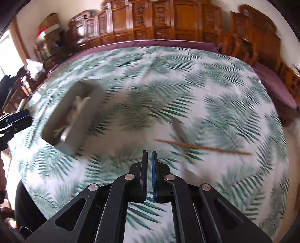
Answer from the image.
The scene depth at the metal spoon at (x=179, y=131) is 22.2 cm.
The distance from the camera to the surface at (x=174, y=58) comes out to 39.5 cm.
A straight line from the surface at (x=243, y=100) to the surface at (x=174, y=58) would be 29.9 cm long.
